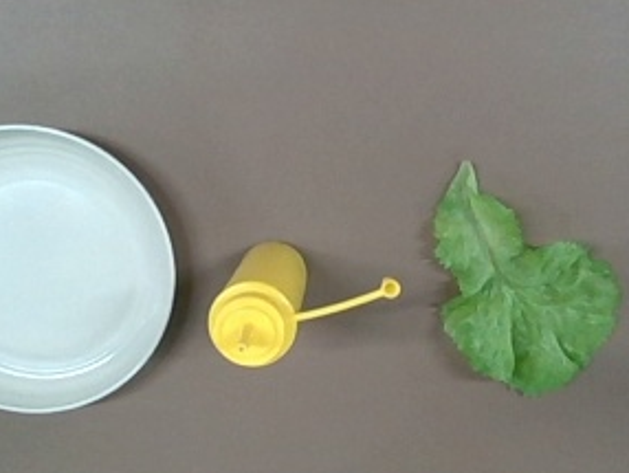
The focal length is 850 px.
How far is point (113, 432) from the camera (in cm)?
61.5
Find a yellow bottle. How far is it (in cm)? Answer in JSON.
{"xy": [256, 317], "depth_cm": 44.8}
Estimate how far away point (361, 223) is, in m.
0.593
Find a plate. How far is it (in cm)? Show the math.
Position in the image: (27, 267)
Endpoints: (27, 126), (27, 410)
Size in pixels = 410 - 126 = 284 px
Actual size ≈ 19.5 cm
Depth = focal length * actual size / size in pixels = 850 * 19.5 / 284 = 58.4 cm
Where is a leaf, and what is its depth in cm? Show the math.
Position in the image: (531, 317)
Endpoints: (436, 239), (592, 354)
Size in pixels = sqrt((592 - 436)^2 + (354 - 239)^2) = 194 px
Actual size ≈ 13.9 cm
Depth = focal length * actual size / size in pixels = 850 * 13.9 / 194 = 60.9 cm
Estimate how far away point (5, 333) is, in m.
0.595
